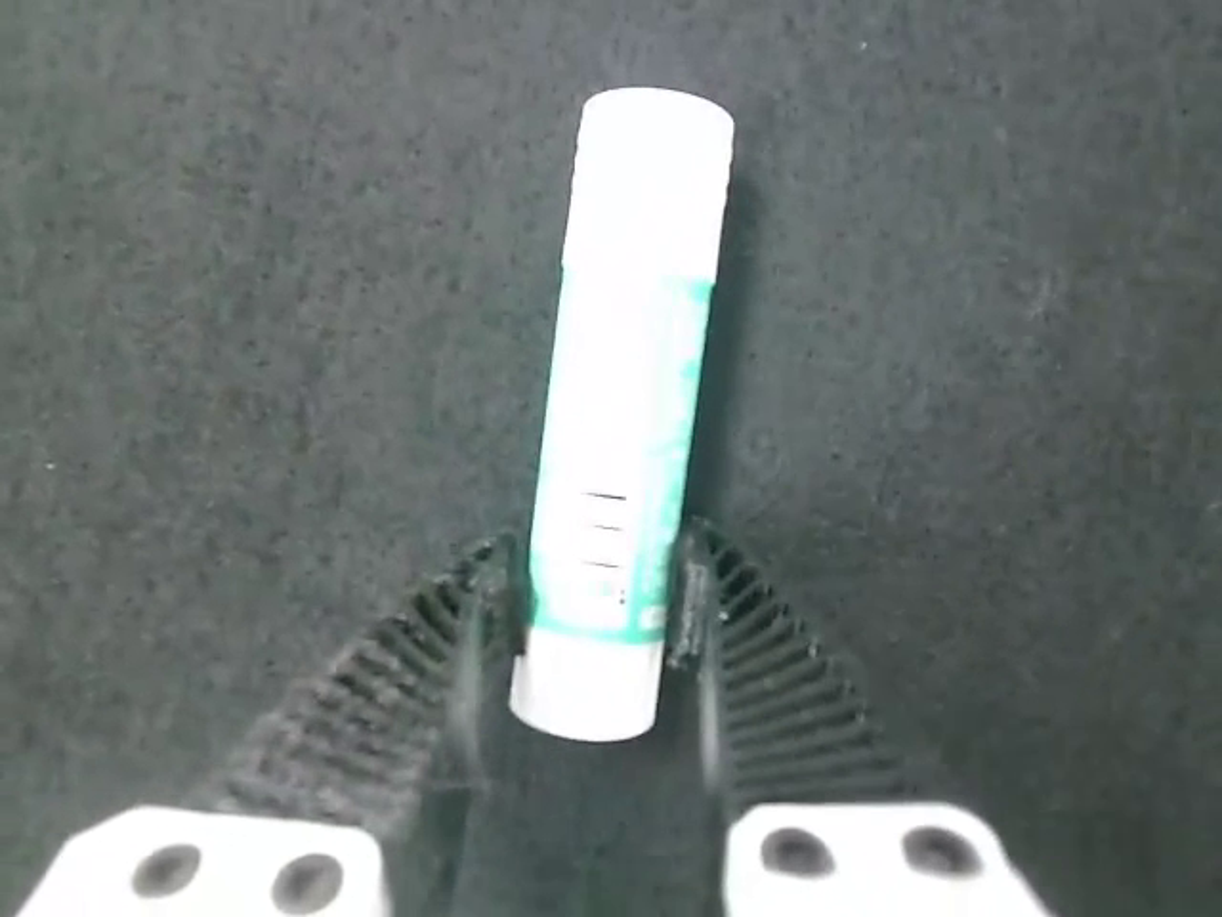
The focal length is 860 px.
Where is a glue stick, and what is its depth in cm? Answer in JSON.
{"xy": [629, 365], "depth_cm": 13.4}
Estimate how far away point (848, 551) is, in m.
0.156
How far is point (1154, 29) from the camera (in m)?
0.148
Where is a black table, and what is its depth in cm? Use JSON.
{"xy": [231, 287], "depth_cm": 16.6}
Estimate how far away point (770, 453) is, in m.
0.157
